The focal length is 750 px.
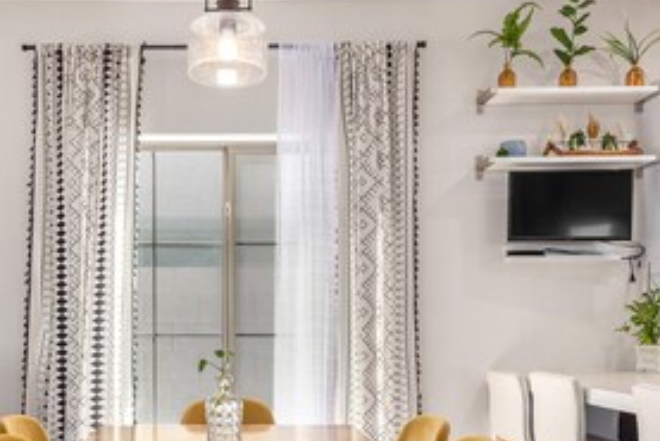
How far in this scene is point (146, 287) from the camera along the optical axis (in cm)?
386

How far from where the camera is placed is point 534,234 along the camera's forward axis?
3.87 metres

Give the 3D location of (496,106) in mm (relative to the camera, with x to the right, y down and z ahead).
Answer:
(812, -549, 4032)

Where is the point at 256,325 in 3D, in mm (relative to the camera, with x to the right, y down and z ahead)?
(-398, 561, 3939)

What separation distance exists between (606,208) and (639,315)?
547mm

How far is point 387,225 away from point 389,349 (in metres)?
0.61

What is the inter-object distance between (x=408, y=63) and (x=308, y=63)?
1.65 feet

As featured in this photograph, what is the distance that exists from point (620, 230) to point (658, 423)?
6.05 ft

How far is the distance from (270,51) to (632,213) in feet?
6.47

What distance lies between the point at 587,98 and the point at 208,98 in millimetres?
1881

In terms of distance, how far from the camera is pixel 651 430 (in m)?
2.26

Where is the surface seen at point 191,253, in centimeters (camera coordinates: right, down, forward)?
(-74, 18, 392)

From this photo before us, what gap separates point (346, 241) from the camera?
12.5 ft

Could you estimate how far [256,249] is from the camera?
3966 mm

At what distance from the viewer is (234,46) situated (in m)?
2.19

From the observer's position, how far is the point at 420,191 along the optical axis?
396 cm

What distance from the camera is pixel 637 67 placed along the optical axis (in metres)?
3.97

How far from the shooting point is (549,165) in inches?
152
